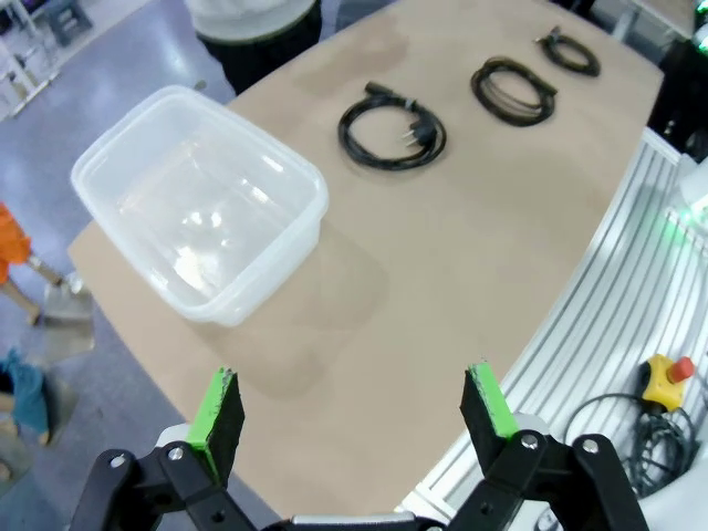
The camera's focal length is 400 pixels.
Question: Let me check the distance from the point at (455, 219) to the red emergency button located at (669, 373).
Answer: I'd say 0.45 m.

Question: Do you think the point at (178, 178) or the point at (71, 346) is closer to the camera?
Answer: The closer one is the point at (178, 178).

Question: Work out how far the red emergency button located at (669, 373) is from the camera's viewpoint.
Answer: Close to 0.50 m.

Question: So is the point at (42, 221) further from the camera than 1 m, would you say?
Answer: yes

